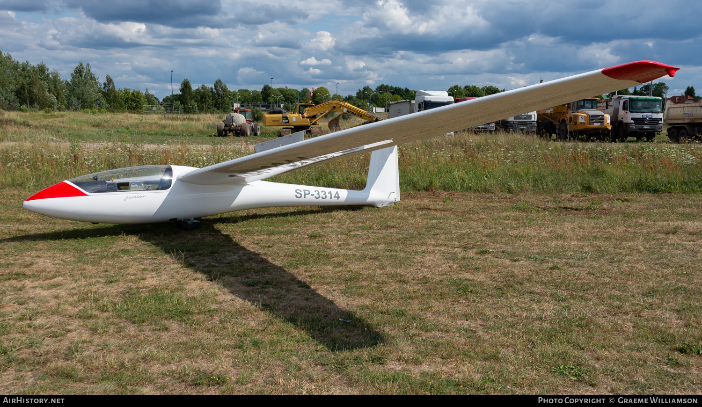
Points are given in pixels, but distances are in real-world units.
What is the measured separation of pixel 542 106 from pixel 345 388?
10.6 ft

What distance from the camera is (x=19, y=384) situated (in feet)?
9.64

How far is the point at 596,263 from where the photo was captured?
5.64 m

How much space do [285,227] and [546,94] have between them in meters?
5.24

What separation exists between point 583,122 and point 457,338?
2665cm

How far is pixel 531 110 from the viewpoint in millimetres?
4332

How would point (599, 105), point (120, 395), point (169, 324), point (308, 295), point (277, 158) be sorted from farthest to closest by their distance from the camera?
point (599, 105) → point (277, 158) → point (308, 295) → point (169, 324) → point (120, 395)

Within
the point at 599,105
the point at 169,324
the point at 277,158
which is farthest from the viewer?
the point at 599,105

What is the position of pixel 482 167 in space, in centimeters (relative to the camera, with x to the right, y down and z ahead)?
(365, -101, 1220)

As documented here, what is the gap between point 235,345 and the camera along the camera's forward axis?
3.52m

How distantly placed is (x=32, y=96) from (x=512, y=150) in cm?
8195

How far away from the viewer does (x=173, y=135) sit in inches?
1294

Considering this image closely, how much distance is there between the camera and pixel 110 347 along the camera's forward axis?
3467mm

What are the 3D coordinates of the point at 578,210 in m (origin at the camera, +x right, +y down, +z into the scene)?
(4.64, 0.15, 8.95)

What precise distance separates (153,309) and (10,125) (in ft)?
120

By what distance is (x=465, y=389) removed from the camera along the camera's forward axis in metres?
2.90

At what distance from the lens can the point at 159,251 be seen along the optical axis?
6270 millimetres

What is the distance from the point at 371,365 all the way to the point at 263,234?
4.62m

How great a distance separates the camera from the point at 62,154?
12547mm

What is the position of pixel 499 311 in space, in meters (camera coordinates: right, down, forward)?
(1.42, 1.03, 4.19)

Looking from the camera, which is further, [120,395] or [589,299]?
[589,299]

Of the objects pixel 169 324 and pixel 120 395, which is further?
pixel 169 324

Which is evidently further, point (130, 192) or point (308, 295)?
point (130, 192)
